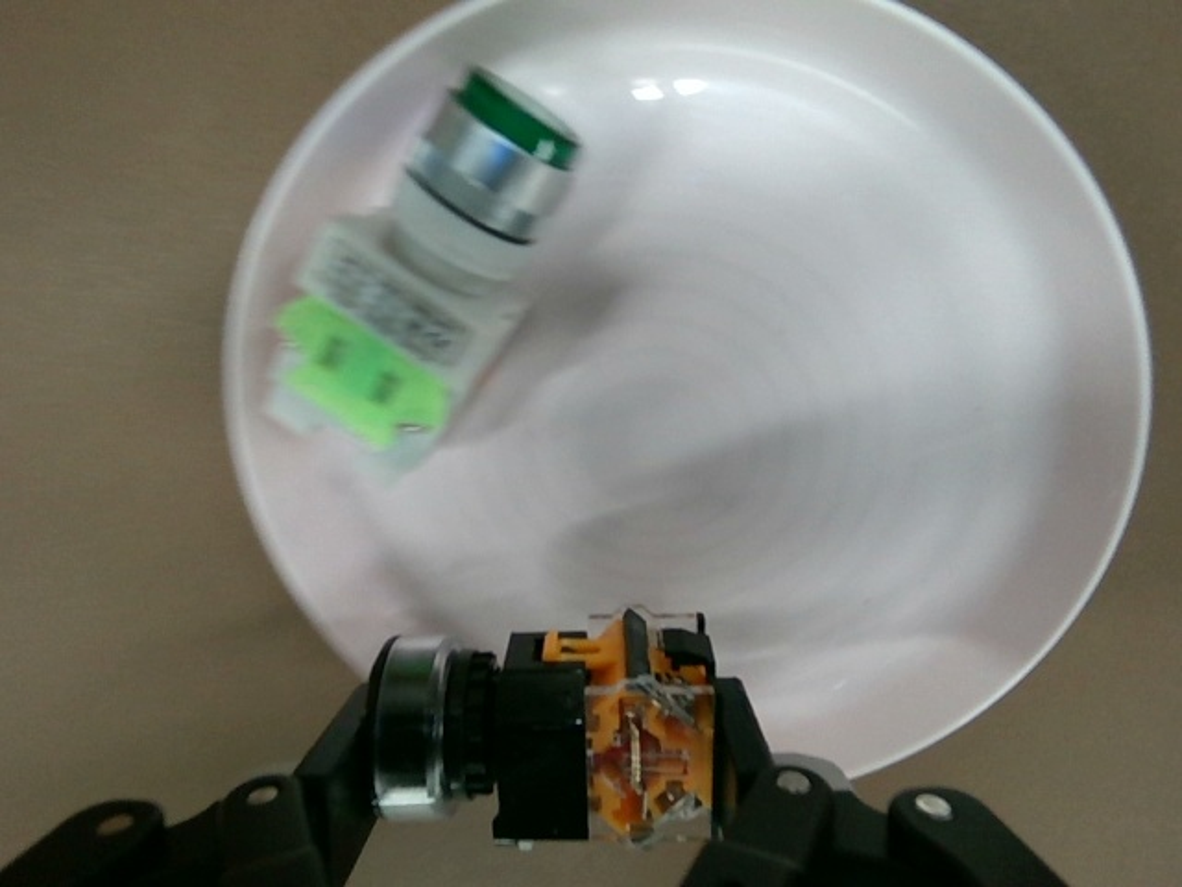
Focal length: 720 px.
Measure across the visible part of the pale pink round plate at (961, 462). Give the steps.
True size: about 17.5 cm
Edges: (239, 257), (1146, 446)
Apparent size = sqrt((1146 - 239)^2 + (446 - 257)^2) = 926 px
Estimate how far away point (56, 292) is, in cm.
17.3
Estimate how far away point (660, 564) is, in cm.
17.5
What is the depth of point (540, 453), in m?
0.17
